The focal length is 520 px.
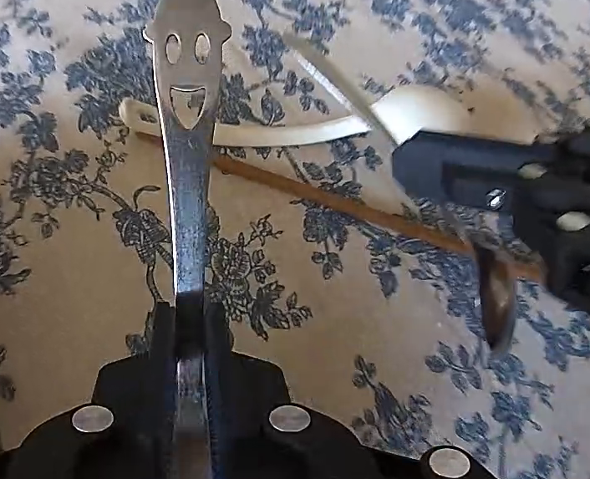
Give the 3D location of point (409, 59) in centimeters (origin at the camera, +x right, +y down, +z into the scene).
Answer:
(6.7, -9.8, 27.1)

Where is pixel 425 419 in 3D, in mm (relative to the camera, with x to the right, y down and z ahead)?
(51, 67, 180)

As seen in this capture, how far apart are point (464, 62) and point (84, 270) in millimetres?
237

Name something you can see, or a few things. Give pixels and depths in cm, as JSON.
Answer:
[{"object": "smiley-face spoon", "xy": [185, 140], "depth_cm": 11.1}, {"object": "wooden chopstick", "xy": [325, 199], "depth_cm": 21.5}]

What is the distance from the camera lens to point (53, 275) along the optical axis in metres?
0.17

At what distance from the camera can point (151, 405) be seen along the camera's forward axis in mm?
85

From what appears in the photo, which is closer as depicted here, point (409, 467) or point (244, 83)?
point (409, 467)

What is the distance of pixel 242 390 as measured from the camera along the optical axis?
0.303 ft

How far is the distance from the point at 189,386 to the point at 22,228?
0.11 metres

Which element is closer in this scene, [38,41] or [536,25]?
[38,41]

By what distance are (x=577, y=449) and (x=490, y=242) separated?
0.336 ft

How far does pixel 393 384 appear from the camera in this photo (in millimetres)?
184

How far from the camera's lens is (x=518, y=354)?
0.20 metres

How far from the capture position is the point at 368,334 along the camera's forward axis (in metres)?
0.19

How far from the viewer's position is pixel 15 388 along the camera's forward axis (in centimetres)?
15.3

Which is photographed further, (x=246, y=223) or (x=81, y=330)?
(x=246, y=223)

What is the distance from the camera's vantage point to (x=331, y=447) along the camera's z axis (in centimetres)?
7.8

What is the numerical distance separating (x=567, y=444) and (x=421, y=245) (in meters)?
0.11
